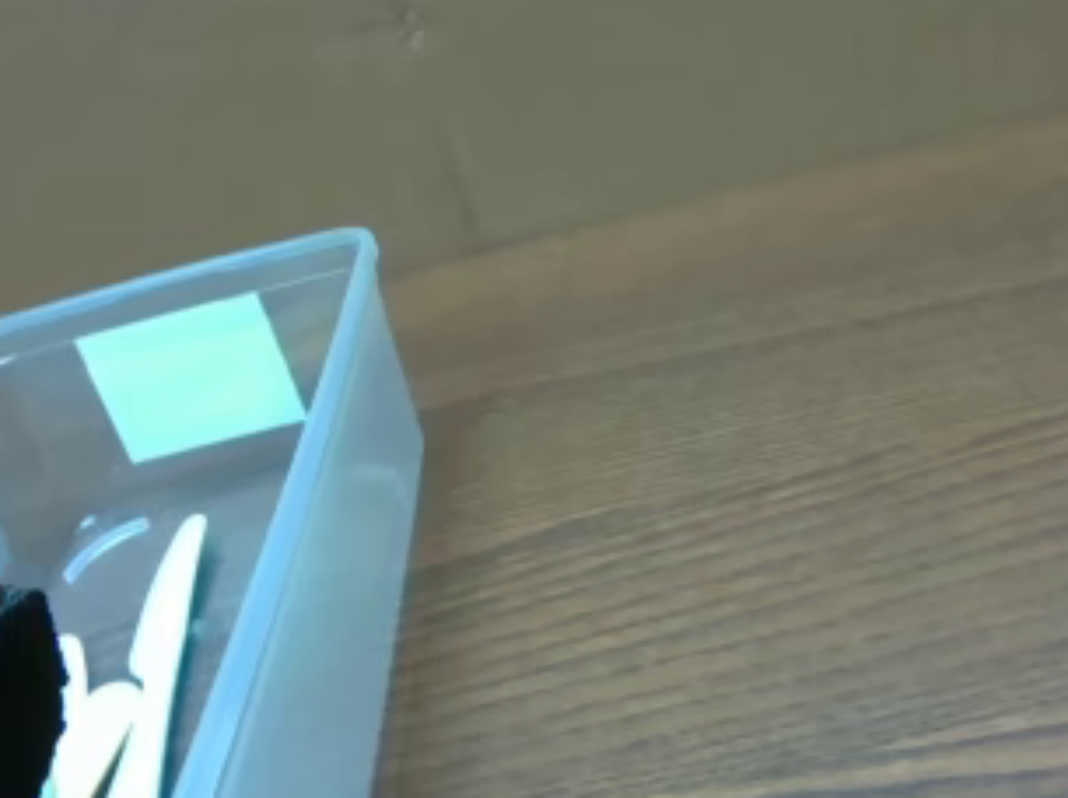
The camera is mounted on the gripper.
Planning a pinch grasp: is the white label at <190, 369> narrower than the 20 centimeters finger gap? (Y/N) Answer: Y
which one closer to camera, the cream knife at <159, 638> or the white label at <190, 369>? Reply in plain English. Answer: It looks like the cream knife is nearer.
